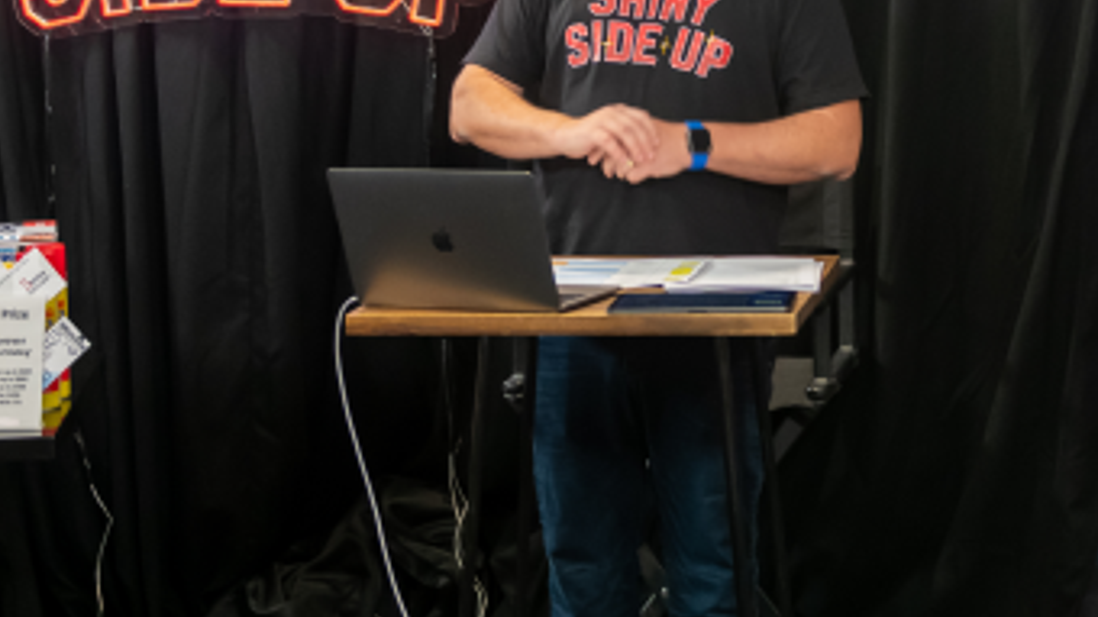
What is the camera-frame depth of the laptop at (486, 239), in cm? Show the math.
Edges: (355, 289), (611, 289)
Actual span parallel to the image plane: about 32.0 cm
Span in pixels = 611 - 355 = 256 px
Focal length: about 2090 px
Distance from the camera = focal length * actual span / span in pixels = 2090 * 32.0 / 256 = 261.2 cm
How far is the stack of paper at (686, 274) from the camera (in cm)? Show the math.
Edges: (553, 274), (821, 274)
Actual span parallel to the image plane: about 36.4 cm
Span in pixels = 821 - 553 = 268 px
Distance from the camera = focal length * actual span / span in pixels = 2090 * 36.4 / 268 = 283.9 cm
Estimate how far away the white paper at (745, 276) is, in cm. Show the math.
Edges: (666, 286), (821, 282)
Actual span parallel to the image plane: about 20.8 cm
Span in pixels = sqrt((821 - 666)^2 + (286 - 282)^2) = 155 px
Distance from the camera = focal length * actual span / span in pixels = 2090 * 20.8 / 155 = 280.5 cm
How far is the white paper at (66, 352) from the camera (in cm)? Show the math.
Edges: (86, 337), (42, 383)
Actual span parallel to the image plane: about 10.7 cm
Span in pixels = sqrt((86 - 42)^2 + (383 - 337)^2) = 64 px
Distance from the camera = focal length * actual span / span in pixels = 2090 * 10.7 / 64 = 349.4 cm
